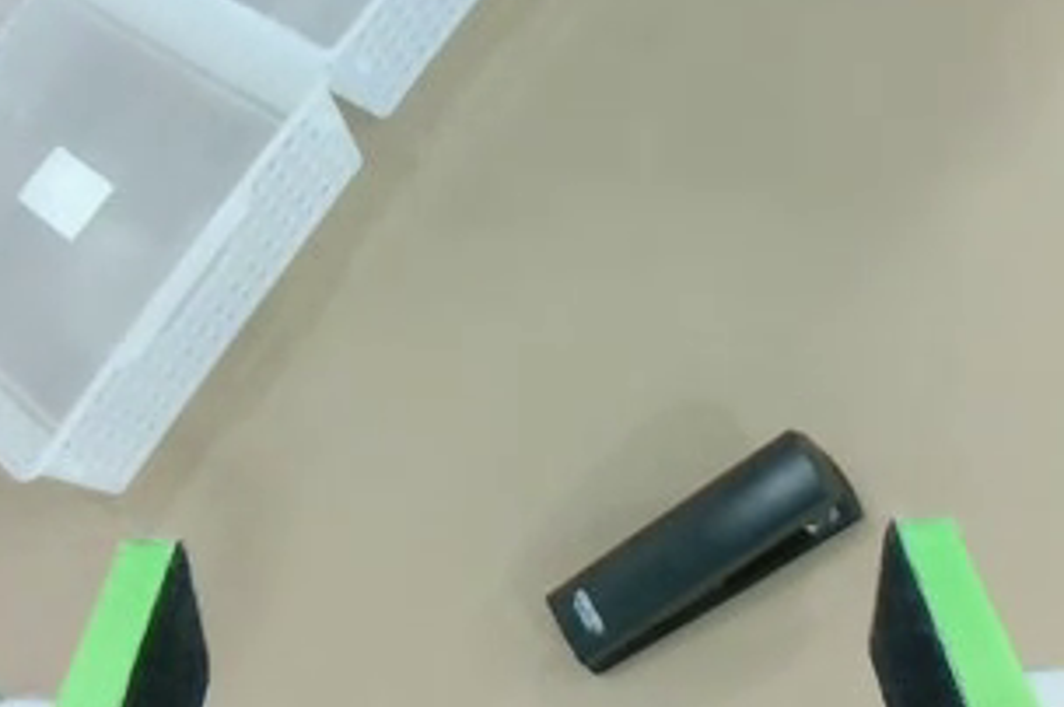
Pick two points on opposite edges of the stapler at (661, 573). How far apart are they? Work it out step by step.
True span ≈ 11.5 cm
Edges: (564, 633), (839, 466)
Span in pixels = √((839 − 564)² + (633 − 466)²) = 322 px
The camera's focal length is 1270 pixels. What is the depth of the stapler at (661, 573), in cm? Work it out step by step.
Depth = focal length × true span ÷ span in pixels = 1270 × 11.5 ÷ 322 = 45.4 cm
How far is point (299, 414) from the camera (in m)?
0.544
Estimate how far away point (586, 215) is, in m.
0.550
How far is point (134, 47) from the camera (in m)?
0.659
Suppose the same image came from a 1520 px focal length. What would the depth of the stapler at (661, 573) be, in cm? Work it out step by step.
Depth = focal length × true span ÷ span in pixels = 1520 × 11.5 ÷ 322 = 54.3 cm
